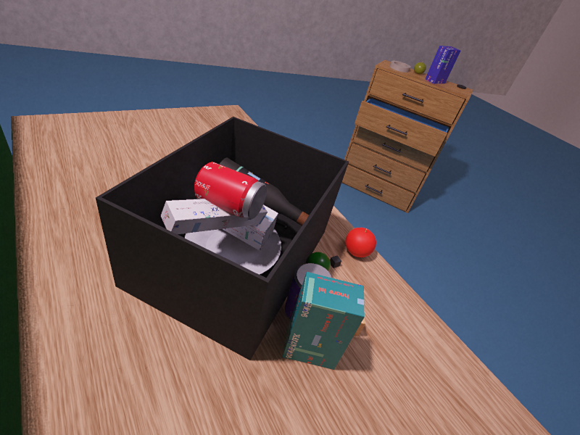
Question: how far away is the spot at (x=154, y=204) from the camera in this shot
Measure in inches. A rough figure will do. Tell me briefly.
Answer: Maybe 26 inches.

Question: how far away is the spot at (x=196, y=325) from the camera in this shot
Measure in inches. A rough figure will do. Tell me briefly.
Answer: Maybe 24 inches.

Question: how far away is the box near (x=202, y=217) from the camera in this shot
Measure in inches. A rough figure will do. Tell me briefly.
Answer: Maybe 24 inches.

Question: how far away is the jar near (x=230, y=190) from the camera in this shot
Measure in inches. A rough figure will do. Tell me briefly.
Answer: Maybe 24 inches.

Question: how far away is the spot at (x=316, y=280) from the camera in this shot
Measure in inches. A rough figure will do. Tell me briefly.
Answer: Maybe 21 inches.

